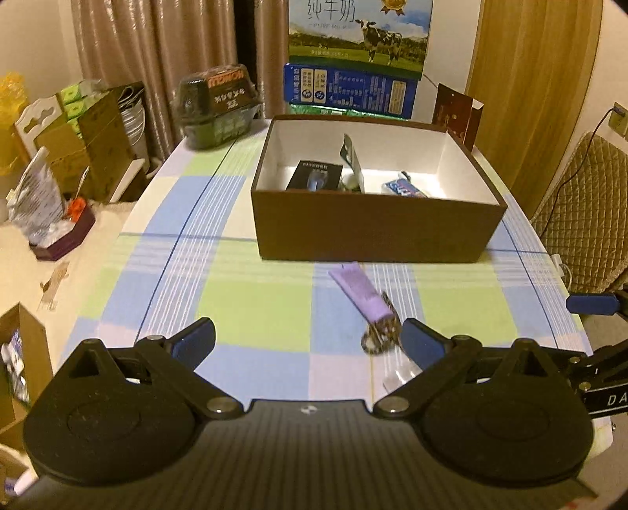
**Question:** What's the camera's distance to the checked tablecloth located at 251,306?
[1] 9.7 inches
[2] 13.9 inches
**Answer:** 2

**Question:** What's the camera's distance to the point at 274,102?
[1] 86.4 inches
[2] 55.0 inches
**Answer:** 2

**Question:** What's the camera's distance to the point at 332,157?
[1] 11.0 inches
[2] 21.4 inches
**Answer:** 2

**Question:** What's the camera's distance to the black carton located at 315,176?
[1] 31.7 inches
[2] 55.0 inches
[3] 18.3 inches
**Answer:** 3

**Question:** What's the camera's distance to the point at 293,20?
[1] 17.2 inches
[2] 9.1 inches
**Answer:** 1

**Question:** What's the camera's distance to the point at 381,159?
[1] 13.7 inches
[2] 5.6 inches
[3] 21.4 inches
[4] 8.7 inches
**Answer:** 3

